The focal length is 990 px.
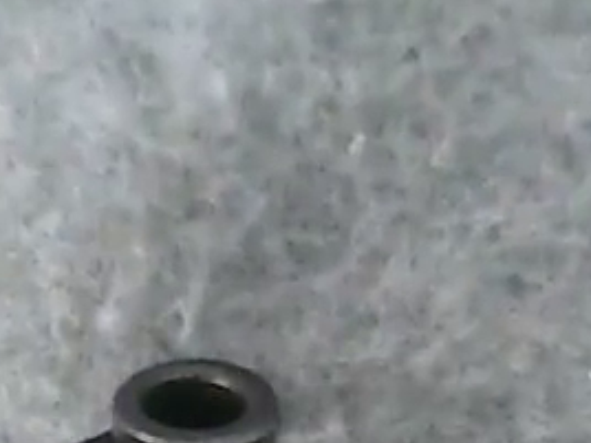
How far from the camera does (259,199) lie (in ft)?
0.427

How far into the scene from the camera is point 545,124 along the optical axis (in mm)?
131

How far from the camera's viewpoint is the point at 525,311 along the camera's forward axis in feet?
0.434

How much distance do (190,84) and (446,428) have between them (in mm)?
57

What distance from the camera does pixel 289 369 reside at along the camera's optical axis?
131 millimetres

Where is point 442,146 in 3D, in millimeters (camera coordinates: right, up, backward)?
(19, 10, -131)

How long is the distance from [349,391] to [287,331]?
1.2 cm

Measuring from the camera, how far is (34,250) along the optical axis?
130 mm

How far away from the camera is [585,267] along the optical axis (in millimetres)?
132

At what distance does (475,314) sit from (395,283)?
0.011m

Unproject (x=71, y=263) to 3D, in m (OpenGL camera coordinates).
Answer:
(-0.029, -0.005, -0.130)

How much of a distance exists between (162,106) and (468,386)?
0.180 ft

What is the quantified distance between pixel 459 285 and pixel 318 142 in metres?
0.027

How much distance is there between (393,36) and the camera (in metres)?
0.130

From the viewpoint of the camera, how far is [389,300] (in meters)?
0.131

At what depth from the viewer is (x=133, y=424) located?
10.8 cm

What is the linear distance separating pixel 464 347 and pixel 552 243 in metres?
0.018

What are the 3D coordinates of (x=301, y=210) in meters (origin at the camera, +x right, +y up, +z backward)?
(0.001, 0.001, -0.131)
